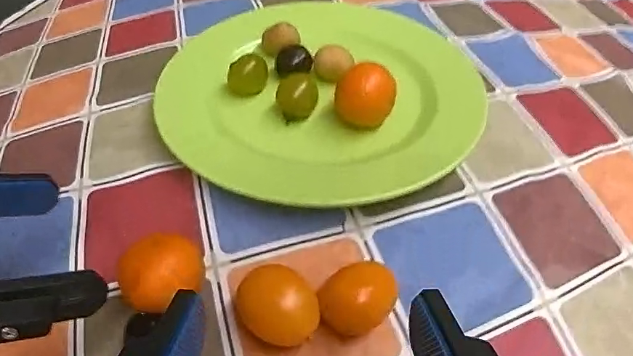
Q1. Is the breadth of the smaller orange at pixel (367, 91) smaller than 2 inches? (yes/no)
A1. yes

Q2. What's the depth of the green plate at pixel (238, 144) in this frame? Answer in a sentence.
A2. Looking through the camera, the green plate at pixel (238, 144) is about 10 inches away.

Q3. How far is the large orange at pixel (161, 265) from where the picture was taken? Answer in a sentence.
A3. The large orange at pixel (161, 265) has a depth from the camera of 7 inches.

